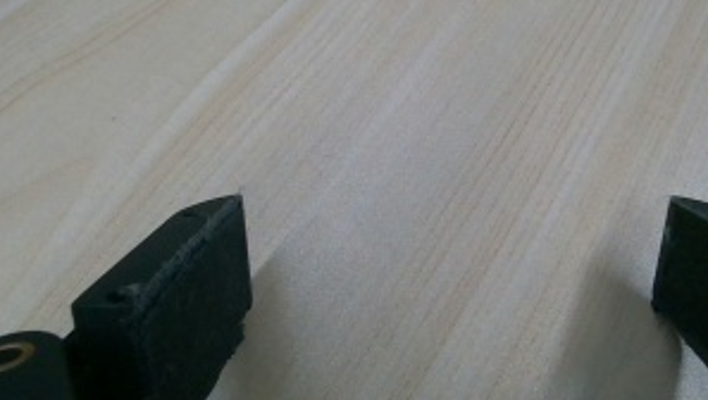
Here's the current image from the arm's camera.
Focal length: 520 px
From where this photo was taken, how far away is the point at 349,101? Measure in meters. Just the number. 0.126
If you stretched a string from the point at 702,146 straight to the point at 323,332, how long would it be? Measure in meters. Just the number. 0.095
Pick the nearer of the point at 702,146 and the point at 168,60. point at 702,146
Work out how far the point at 208,182 is from the camera's viewpoint. Measure in meters. Just the number. 0.119
